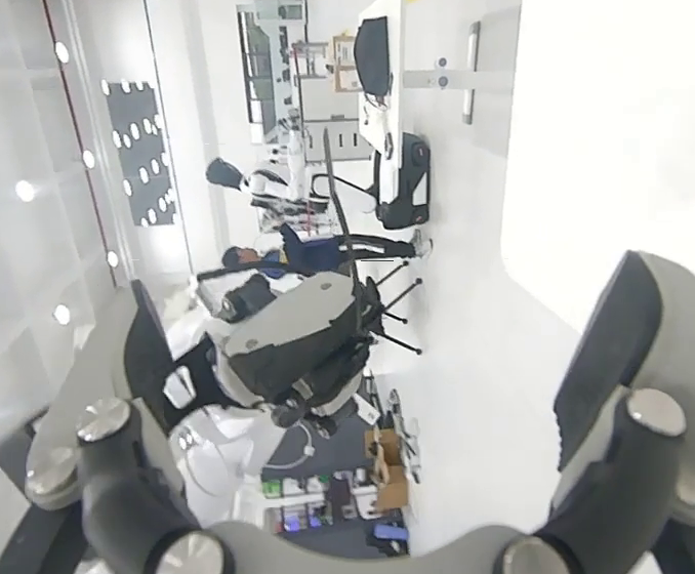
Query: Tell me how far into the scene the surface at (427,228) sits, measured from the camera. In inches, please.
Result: The camera is 129.8 inches from the surface at (427,228).
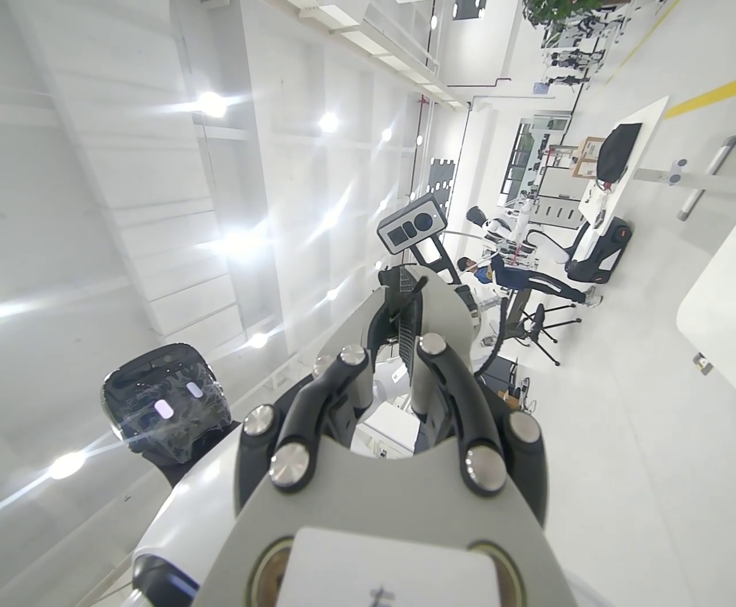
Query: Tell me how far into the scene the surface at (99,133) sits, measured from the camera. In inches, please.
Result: The camera is 90.0 inches from the surface at (99,133).
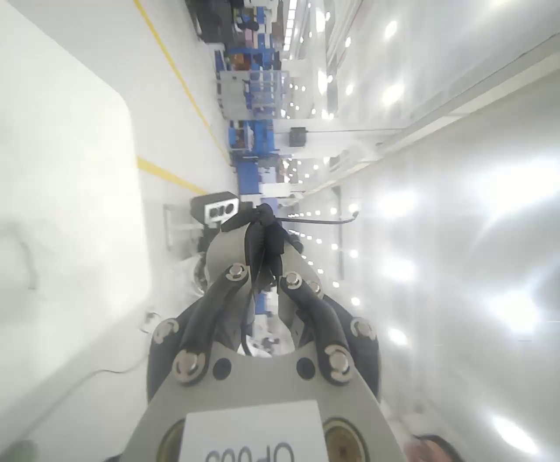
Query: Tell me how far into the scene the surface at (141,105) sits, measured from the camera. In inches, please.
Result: The camera is 70.3 inches from the surface at (141,105).
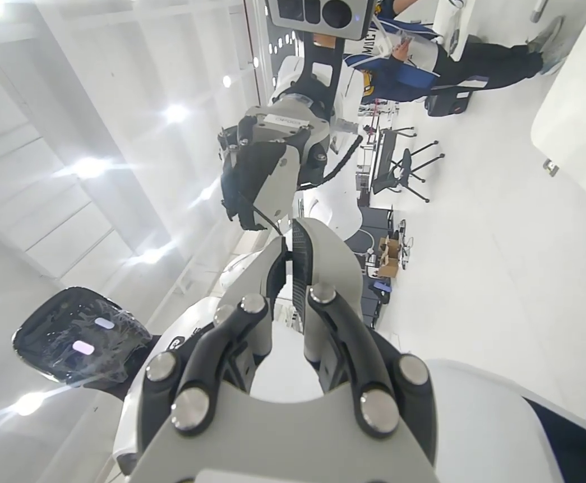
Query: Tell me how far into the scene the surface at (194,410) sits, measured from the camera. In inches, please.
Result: The camera is 2.3 inches from the surface at (194,410).
